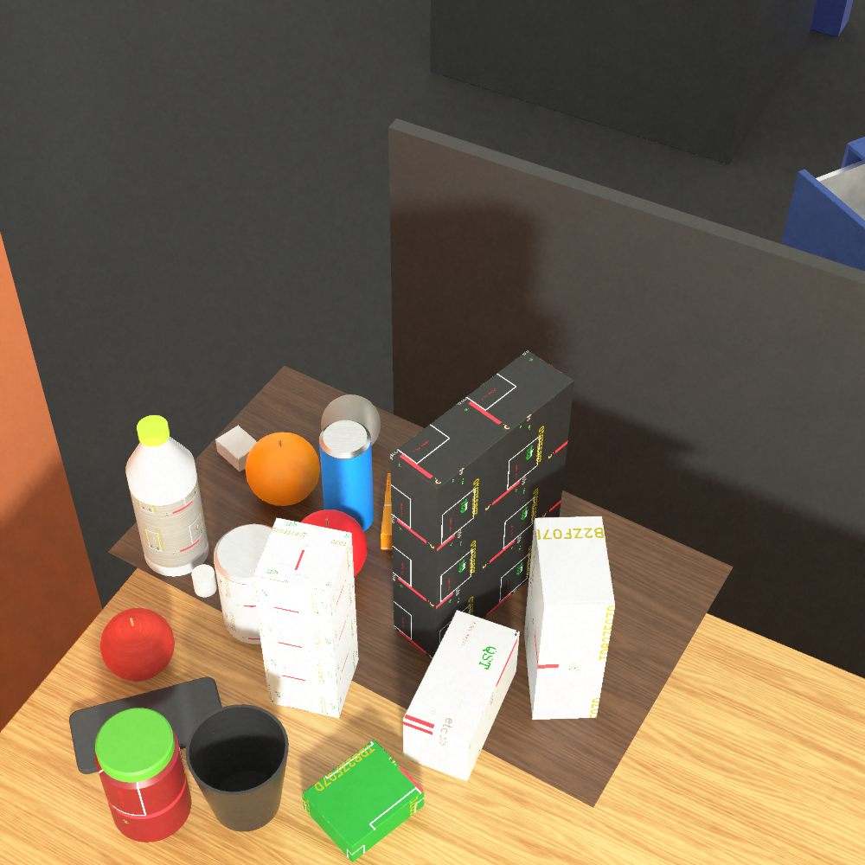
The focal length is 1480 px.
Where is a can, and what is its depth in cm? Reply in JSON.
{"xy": [348, 470], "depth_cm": 151.0}
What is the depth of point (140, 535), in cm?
153.2
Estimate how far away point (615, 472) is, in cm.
198.2
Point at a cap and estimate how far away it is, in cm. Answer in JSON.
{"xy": [204, 580], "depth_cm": 152.1}
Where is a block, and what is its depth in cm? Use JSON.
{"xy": [235, 446], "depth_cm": 165.0}
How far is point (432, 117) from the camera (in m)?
3.36
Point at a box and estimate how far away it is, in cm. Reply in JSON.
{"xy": [363, 800], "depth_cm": 135.1}
